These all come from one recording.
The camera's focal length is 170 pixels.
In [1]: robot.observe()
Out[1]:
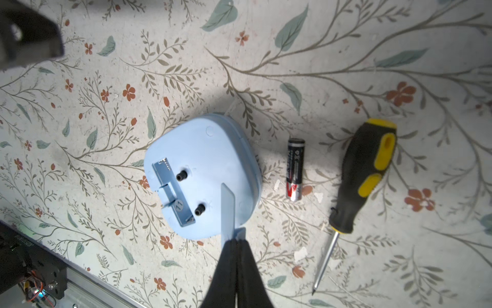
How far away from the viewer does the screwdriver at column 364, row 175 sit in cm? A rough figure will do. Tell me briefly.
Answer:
Roughly 12cm from the viewpoint.
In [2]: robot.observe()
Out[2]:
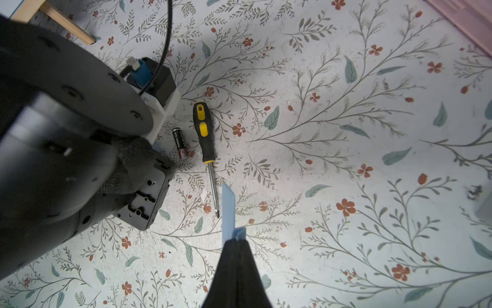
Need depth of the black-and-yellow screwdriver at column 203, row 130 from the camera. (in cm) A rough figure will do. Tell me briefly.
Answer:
The black-and-yellow screwdriver at column 203, row 130 sits about 24cm away.
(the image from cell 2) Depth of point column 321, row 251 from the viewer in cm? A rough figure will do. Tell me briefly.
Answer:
It's roughly 21cm from the lens.
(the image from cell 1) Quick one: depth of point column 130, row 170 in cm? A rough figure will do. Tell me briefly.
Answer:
21cm from the camera.
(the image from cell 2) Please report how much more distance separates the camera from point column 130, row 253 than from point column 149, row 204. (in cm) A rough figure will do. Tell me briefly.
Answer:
I'd say 11cm.
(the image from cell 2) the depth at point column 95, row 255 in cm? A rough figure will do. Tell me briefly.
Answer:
Depth: 29cm.
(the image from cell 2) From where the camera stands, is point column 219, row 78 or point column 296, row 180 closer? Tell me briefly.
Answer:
It's point column 296, row 180.
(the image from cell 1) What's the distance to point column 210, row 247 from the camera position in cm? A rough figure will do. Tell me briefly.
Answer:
That's 20cm.
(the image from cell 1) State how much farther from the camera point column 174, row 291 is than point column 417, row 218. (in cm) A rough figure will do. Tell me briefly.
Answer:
It's 9cm farther away.
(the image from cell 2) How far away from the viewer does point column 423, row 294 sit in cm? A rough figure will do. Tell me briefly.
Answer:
The camera is 18cm from point column 423, row 294.
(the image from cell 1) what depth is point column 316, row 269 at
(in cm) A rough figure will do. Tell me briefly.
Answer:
Around 16cm.
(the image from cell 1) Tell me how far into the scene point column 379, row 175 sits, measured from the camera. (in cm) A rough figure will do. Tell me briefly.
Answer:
Point column 379, row 175 sits about 11cm away.
